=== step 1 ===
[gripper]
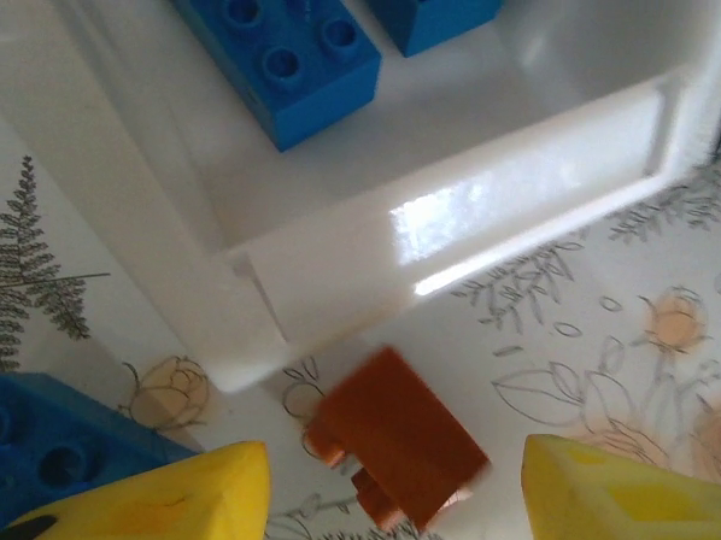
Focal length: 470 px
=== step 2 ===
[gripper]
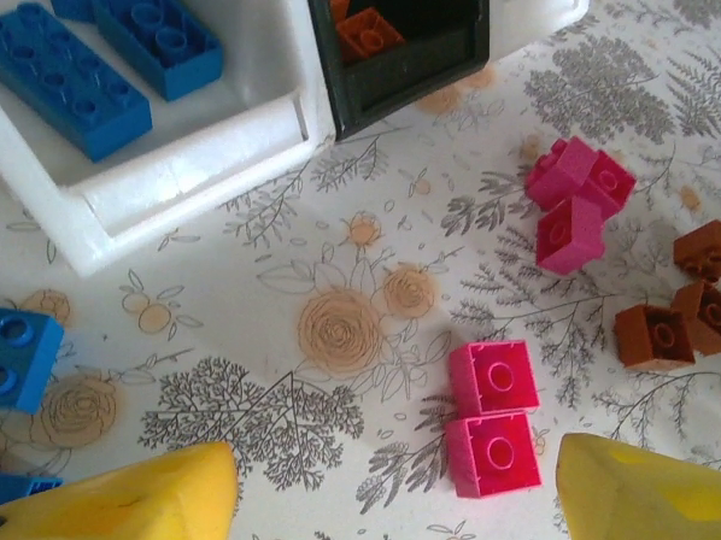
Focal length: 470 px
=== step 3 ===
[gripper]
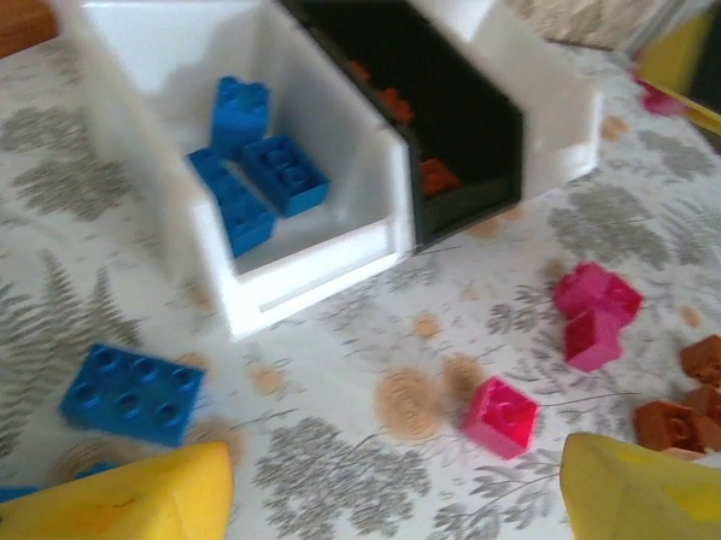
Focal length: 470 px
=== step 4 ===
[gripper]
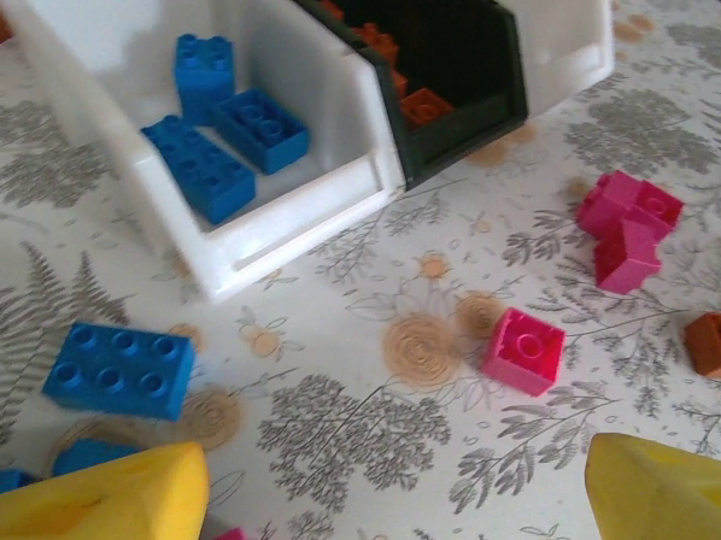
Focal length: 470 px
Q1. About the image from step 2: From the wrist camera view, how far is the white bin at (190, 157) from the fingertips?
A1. around 138 millimeters

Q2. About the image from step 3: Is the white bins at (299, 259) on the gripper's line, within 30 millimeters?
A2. no

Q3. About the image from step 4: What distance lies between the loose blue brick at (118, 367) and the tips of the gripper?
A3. around 141 millimeters

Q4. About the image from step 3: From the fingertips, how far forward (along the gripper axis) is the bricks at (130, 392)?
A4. around 84 millimeters

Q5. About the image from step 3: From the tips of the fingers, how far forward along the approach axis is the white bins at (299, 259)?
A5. around 144 millimeters

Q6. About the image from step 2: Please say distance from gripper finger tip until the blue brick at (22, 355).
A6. around 136 millimeters

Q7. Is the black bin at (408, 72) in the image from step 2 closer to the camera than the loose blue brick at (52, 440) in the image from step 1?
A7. no

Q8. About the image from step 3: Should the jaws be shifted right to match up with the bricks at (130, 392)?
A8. no

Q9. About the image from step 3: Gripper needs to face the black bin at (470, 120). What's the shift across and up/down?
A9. 59 millimeters right, 33 millimeters up

